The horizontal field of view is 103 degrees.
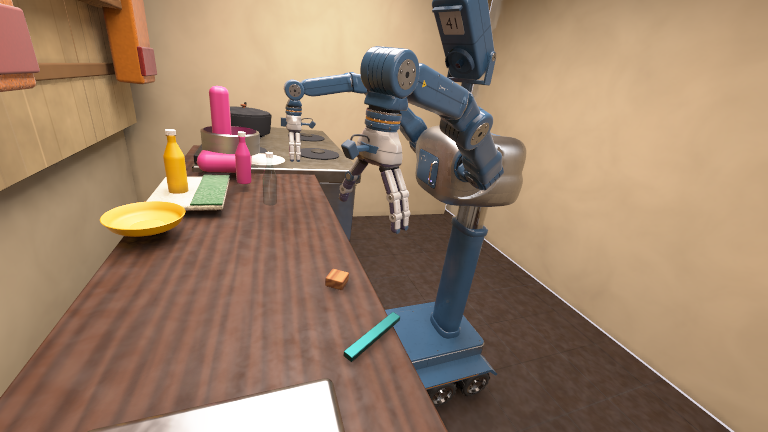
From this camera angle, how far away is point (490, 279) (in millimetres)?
2643

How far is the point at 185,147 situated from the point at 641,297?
356.7 cm

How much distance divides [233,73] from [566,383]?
125.27 inches

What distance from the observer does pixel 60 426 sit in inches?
17.92

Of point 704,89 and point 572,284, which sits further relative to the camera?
point 572,284

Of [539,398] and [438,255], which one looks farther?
[438,255]

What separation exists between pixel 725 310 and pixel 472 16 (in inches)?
79.20

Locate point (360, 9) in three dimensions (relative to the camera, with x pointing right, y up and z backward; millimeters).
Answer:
(-201, 1762, -2649)

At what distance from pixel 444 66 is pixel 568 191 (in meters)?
1.693

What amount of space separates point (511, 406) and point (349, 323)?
4.383 ft

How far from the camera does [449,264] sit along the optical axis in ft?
4.877

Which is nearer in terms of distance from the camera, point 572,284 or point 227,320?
point 227,320

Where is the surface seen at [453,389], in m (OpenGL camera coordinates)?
(0.335, -0.836, -1.496)

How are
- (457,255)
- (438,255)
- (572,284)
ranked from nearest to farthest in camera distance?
(457,255) < (572,284) < (438,255)

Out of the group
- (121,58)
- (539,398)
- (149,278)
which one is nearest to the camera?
(149,278)

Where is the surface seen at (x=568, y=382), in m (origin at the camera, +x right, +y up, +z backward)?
(1.047, -0.945, -1.762)

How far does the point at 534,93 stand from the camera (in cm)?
271.7

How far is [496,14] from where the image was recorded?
3.118 metres

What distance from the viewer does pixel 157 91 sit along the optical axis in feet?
7.890

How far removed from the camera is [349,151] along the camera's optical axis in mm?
472

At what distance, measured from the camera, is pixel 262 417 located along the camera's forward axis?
0.478m

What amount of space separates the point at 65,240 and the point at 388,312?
1803mm

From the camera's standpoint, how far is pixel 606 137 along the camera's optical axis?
216.4 cm
